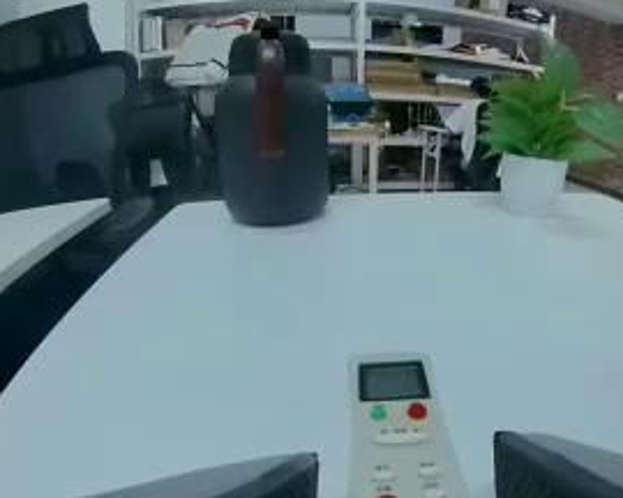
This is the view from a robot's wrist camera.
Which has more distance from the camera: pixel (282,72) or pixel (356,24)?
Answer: It's pixel (356,24).
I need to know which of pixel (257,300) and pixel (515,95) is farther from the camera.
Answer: That would be pixel (515,95).
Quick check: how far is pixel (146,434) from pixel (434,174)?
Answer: ~3082 mm
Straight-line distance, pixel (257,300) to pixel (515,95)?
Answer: approx 403 mm
